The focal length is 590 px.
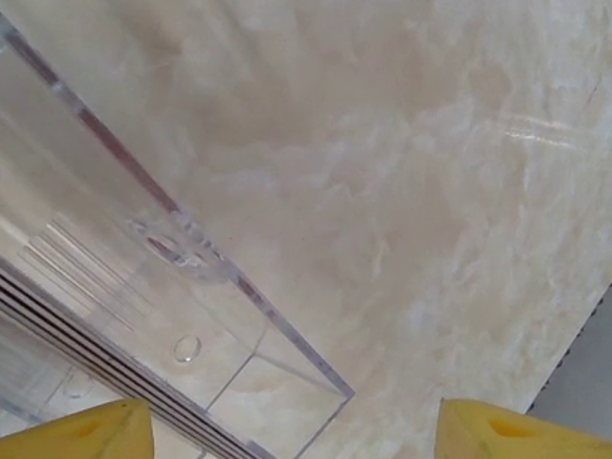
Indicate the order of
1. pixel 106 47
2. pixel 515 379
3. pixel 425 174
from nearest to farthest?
pixel 106 47
pixel 425 174
pixel 515 379

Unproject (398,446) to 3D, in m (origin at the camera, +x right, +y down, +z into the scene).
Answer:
(0.053, 0.123, 0.341)

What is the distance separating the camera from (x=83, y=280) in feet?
0.616

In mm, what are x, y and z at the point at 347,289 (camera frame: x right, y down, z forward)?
(19, 27, 272)

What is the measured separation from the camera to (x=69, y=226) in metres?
0.179

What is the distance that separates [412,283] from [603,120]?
18.8 cm

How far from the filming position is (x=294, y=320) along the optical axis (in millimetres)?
255

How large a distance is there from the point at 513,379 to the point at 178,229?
0.299 m

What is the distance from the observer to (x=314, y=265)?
0.830ft

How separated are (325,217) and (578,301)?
27.9 cm

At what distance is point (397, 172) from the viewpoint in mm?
268

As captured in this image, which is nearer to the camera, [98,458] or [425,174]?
[98,458]

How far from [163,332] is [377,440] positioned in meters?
0.163

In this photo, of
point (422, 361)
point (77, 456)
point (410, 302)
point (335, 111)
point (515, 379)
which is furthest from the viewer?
point (515, 379)

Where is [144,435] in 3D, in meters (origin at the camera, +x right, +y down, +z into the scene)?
(-0.025, 0.032, 0.091)

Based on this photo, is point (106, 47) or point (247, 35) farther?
point (247, 35)

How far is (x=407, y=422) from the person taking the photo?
13.40 inches

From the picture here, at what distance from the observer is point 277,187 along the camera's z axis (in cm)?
22.7

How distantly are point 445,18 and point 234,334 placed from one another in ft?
0.536

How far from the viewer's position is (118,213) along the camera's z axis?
0.618 feet

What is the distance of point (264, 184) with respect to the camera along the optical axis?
0.222 metres

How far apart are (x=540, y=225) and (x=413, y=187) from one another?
0.133 meters

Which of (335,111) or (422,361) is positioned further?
(422,361)
